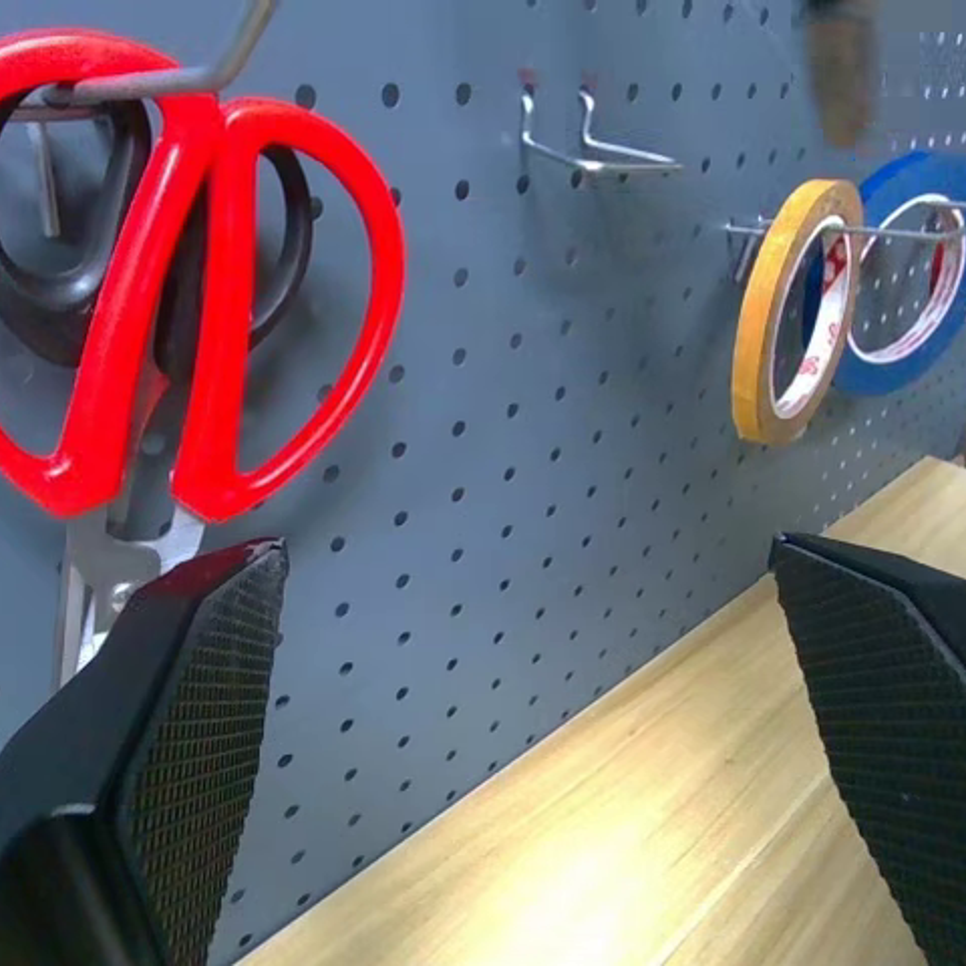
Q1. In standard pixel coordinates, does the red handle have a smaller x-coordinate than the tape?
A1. Yes.

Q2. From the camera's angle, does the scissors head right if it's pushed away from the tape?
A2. No.

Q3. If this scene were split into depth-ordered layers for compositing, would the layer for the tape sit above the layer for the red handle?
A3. No.

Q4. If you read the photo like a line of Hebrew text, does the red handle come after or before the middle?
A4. After.

